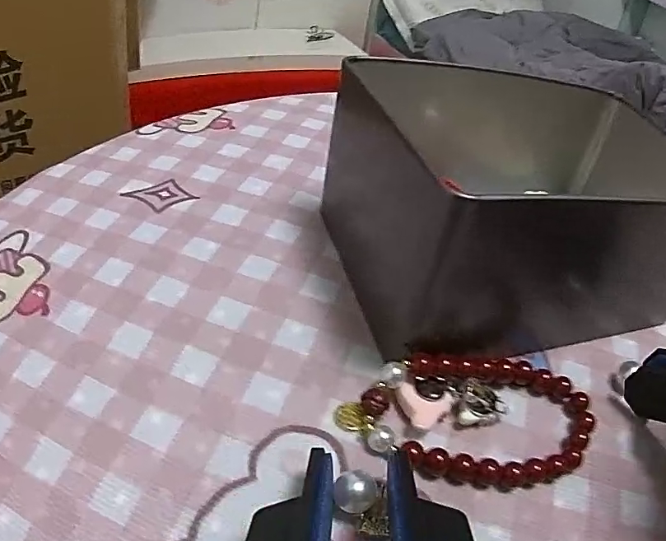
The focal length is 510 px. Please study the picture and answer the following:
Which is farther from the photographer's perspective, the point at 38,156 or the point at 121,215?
the point at 38,156

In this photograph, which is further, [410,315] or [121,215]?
[121,215]

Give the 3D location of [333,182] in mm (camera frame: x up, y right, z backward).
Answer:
(34, 0, -197)

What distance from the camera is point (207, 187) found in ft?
0.73

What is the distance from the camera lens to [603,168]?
0.756 ft

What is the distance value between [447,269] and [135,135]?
0.20 meters

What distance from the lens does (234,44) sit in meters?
1.37

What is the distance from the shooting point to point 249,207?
0.700 feet

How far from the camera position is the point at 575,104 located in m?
0.21

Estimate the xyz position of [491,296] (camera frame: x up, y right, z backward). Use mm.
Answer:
(-7, 45, -141)

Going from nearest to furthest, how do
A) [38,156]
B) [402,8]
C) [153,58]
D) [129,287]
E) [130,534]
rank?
1. [130,534]
2. [129,287]
3. [38,156]
4. [153,58]
5. [402,8]

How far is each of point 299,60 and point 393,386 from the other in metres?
1.35

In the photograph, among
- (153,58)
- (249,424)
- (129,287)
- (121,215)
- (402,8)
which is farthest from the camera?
(402,8)

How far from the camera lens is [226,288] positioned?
177 millimetres

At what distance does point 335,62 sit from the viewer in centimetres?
136.3

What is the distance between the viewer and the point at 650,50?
142.4 centimetres

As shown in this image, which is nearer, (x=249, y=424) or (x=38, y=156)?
(x=249, y=424)

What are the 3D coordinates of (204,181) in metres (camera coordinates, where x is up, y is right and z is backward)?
(0.041, -0.058, -0.225)

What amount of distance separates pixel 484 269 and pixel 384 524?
7.2 centimetres

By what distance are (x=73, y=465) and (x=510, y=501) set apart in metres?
0.12

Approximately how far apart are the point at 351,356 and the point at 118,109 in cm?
90.5

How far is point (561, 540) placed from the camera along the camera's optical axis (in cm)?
11.8

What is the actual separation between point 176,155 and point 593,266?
0.19 metres
